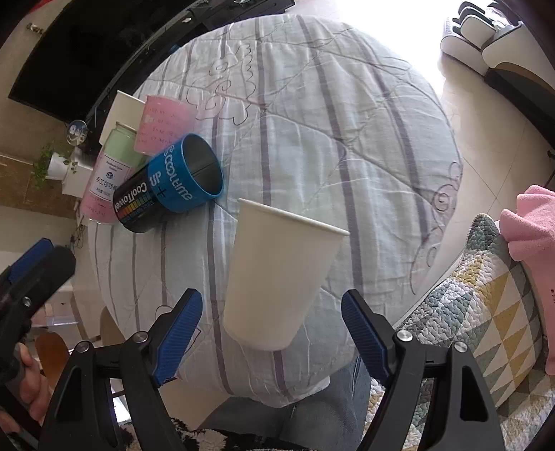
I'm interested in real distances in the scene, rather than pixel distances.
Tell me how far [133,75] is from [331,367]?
1.823m

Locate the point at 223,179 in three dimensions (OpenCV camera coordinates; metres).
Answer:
(-0.053, -0.045, 0.210)

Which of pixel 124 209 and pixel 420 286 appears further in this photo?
pixel 124 209

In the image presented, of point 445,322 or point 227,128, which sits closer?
point 227,128

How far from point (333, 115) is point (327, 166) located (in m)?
0.054

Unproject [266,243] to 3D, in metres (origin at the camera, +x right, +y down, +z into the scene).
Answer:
(-0.005, 0.009, 0.115)

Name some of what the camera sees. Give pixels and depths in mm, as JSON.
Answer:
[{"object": "plain white paper cup", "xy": [282, 277], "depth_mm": 117}]

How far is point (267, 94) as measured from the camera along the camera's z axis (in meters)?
0.210

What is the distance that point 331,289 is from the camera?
162 millimetres

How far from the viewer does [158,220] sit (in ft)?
0.643

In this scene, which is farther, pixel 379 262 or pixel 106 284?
pixel 106 284

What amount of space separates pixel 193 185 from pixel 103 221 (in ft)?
0.590

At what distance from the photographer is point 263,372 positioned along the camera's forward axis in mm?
168

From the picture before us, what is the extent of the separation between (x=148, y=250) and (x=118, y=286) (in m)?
0.091

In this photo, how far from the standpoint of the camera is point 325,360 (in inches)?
6.18

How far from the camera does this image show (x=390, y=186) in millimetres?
157

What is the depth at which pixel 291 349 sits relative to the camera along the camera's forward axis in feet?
0.537

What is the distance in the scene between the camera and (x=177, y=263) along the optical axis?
212 mm
